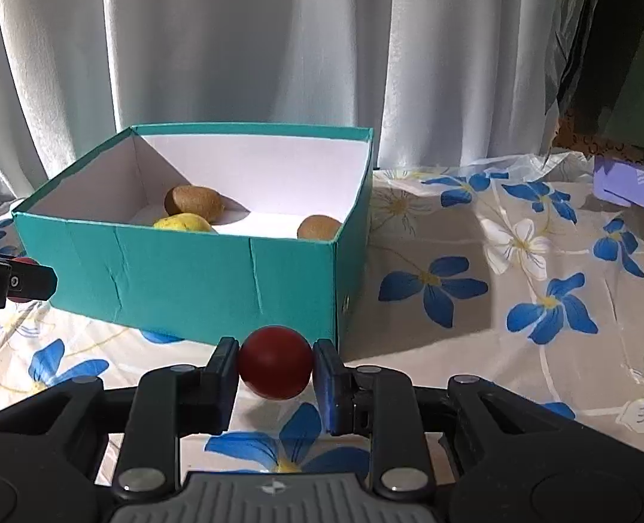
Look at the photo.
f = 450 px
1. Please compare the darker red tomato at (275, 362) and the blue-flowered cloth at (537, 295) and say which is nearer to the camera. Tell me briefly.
The nearer one is the darker red tomato.
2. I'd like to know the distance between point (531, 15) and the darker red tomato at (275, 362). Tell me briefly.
Approximately 0.544 m.
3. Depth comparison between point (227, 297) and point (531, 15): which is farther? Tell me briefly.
The more distant is point (531, 15).
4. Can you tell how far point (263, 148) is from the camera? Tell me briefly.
Somewhere near 0.459 m.
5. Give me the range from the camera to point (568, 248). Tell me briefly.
It's roughly 0.436 m from the lens.
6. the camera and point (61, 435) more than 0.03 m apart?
Yep.
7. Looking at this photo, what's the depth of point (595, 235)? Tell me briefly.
Roughly 0.451 m from the viewpoint.
